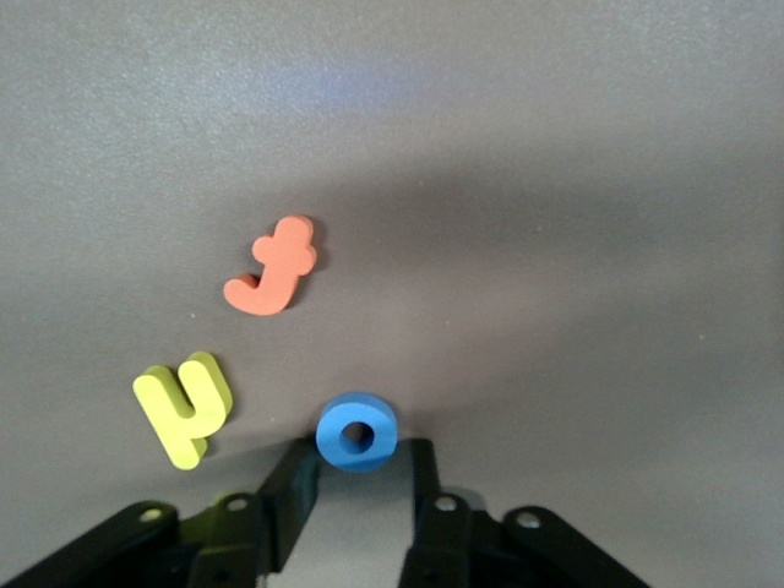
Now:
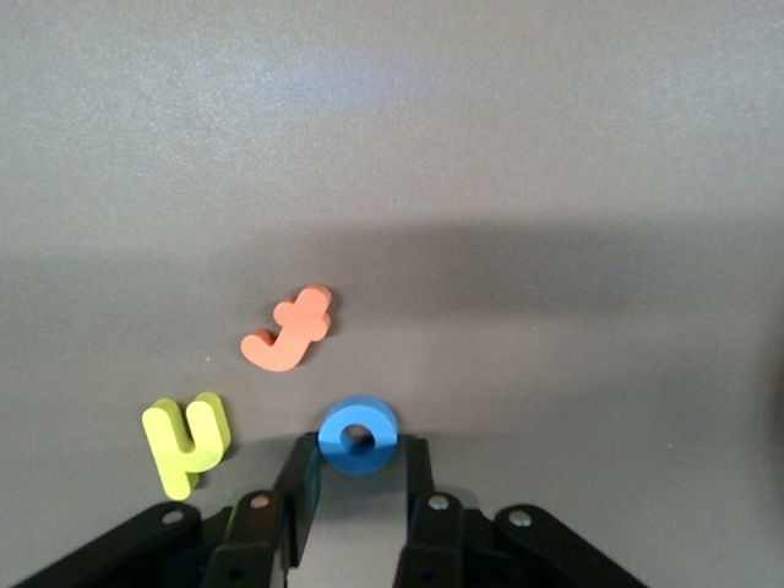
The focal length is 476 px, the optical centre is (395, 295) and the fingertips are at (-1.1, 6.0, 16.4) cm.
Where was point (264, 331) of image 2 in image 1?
[247, 275]
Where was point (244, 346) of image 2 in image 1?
[227, 292]
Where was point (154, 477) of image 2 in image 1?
[157, 448]
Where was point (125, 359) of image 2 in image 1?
[105, 329]
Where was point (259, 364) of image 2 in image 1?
[246, 310]
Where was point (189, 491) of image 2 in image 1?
[197, 460]
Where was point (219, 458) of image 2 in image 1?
[223, 420]
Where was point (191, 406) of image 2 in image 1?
[183, 367]
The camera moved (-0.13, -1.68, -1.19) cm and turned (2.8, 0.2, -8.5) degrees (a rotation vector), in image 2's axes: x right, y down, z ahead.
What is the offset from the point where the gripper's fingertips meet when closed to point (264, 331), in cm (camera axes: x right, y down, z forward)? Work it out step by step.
In image 1: (247, 275)
Lens distortion: small
With the camera's turn undone = (247, 275) rotated by (-2.8, -0.2, 8.5) degrees = (248, 276)
Disparity in y = 276 − 331 = -55 px
Pixels from centre = 276 − 295 = -19 px
Depth = (focal length × move down − pixels from centre × move ahead) ÷ disparity = (476 × (-1.68) − (-19) × (-1.19)) ÷ (-55) = (-799.68 − 22.61) ÷ (-55) = -822.29 ÷ (-55) = 15.0 cm
Right of the camera = (x − centre x) × depth ÷ focal length = (264 − 395) × 15.0 ÷ 476 = -4.1 cm
Down from the camera = (y − centre y) × depth ÷ focal length = (331 − 295) × 15.0 ÷ 476 = 1.1 cm
From the fingertips = (right, down, depth) − fingertips = (-4.1, 1.1, 15.0) − (-1.1, 6.0, 16.4) = (-3.0, -4.9, -1.4) cm
Between the fingers? no
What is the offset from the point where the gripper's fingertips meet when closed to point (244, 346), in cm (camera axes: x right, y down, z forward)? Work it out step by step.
In image 1: (227, 292)
Lens distortion: small
With the camera's turn undone = (227, 292) rotated by (-2.8, -0.2, 8.5) degrees = (226, 290)
Disparity in y = 290 − 346 = -56 px
Pixels from centre = 290 − 295 = -5 px
Depth = (focal length × move down − pixels from centre × move ahead) ÷ disparity = (476 × (-1.68) − (-5) × (-1.19)) ÷ (-56) = (-799.68 − 5.95) ÷ (-56) = -805.63 ÷ (-56) = 14.4 cm
Right of the camera = (x − centre x) × depth ÷ focal length = (244 − 395) × 14.4 ÷ 476 = -4.6 cm
Down from the camera = (y − centre y) × depth ÷ focal length = (346 − 295) × 14.4 ÷ 476 = 1.5 cm
From the fingertips = (right, down, depth) − fingertips = (-4.6, 1.5, 14.4) − (-1.1, 6.0, 16.4) = (-3.5, -4.5, -2.0) cm
Between the fingers? no
